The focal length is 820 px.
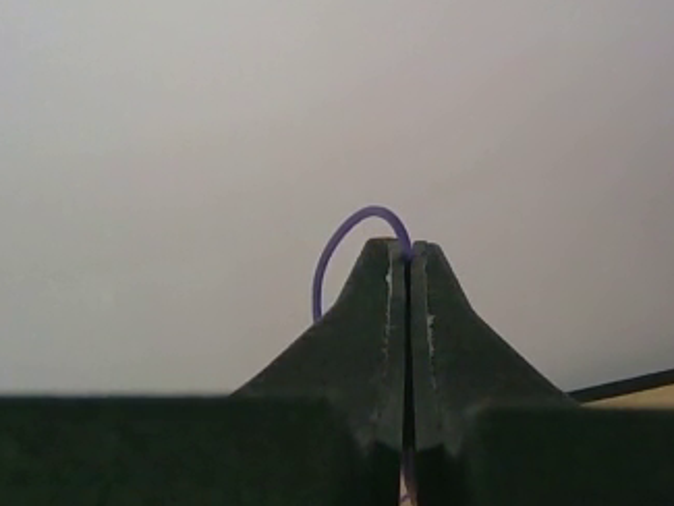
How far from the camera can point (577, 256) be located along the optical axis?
32.06 inches

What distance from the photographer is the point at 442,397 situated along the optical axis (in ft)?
0.260

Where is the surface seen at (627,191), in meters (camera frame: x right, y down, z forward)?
(0.283, -0.060, 0.770)

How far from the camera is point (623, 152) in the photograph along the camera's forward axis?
745mm

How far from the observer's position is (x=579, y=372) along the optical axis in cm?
90.6

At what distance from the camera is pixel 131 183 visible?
2.553 feet

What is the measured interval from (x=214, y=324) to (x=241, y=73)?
284 millimetres

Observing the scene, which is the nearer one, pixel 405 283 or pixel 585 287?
pixel 405 283

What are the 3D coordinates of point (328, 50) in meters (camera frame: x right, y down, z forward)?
(-0.007, -0.175, 0.695)

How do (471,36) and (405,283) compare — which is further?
(471,36)

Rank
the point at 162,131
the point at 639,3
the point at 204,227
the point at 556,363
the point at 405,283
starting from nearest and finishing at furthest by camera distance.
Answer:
1. the point at 405,283
2. the point at 639,3
3. the point at 162,131
4. the point at 204,227
5. the point at 556,363

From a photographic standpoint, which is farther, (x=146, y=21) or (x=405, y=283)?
(x=146, y=21)

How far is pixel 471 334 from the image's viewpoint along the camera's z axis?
0.098 metres

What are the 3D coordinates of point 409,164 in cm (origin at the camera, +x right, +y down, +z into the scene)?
(6.8, -8.4, 75.9)

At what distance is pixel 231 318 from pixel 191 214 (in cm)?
12.9

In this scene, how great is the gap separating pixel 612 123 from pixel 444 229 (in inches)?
7.52

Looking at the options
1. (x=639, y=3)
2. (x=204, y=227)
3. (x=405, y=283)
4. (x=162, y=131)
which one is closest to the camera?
(x=405, y=283)

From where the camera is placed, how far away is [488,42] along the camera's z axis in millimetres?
685

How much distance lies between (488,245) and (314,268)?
0.175 m

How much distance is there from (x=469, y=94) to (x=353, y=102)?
0.104 metres

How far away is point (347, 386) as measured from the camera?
8.4 centimetres

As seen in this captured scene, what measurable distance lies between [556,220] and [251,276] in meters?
0.308

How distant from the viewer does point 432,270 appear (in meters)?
0.125
